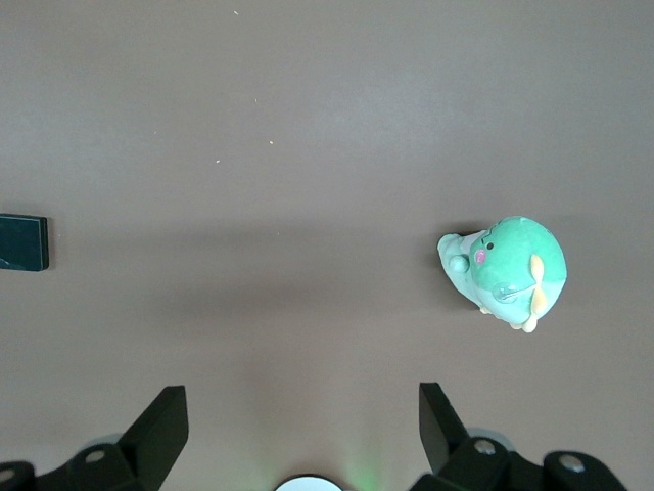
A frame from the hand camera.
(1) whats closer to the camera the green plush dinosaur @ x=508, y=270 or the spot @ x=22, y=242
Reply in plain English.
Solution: Of the two, the green plush dinosaur @ x=508, y=270 and the spot @ x=22, y=242, the one nearest the camera is the green plush dinosaur.
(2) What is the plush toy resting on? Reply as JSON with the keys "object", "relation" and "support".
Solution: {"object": "plush toy", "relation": "on", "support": "grey surface"}
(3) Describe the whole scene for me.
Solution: A plain grey surface is seen from above, with a mint-green plush toy lying on the right and a dark rectangular object partly cut off at the left edge. Two black gripper fingers reach in from the bottom corners, and part of a pale round object shows between them at the bottom edge. A few tiny light specks are scattered on the surface.
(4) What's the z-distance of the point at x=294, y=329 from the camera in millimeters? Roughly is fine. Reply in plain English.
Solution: From the viewpoint of this photo, the point at x=294, y=329 is 629 millimeters away.
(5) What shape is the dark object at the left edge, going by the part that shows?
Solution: Rectangular, like a flat-sided block
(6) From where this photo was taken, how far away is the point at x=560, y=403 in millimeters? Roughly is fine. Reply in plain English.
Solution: Measured from the camera, the point at x=560, y=403 is 648 millimeters away.
